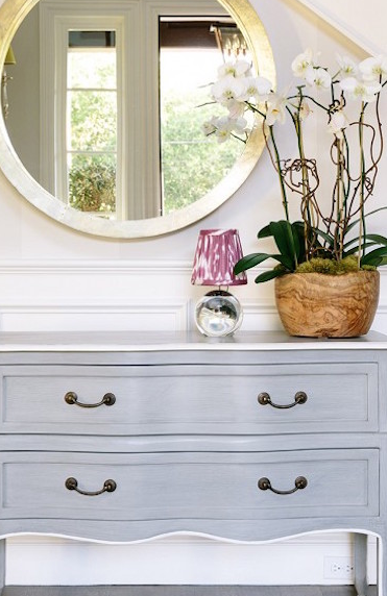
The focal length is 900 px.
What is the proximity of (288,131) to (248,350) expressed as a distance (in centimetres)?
75

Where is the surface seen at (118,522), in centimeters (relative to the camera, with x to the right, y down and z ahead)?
(-20, 60, 246)

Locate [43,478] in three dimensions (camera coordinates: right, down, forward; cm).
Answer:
(-41, 49, 247)

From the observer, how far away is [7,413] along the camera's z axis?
8.11ft

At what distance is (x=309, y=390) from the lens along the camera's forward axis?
249cm

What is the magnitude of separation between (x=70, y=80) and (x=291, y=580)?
1691 millimetres

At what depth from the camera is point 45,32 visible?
2764 millimetres

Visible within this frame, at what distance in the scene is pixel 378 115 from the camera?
2.71 meters

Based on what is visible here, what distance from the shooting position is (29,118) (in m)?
2.78

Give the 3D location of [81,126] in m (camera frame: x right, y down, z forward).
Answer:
(-0.35, -0.54, 2.78)

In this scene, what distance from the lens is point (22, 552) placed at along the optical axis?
111 inches

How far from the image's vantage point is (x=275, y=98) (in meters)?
2.54

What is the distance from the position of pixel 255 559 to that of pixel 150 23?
5.55 feet

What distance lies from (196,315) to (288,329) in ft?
0.88

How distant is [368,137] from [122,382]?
110cm

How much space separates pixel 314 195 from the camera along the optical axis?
9.06ft

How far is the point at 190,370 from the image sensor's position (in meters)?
2.48

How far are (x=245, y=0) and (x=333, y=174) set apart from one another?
0.61 metres
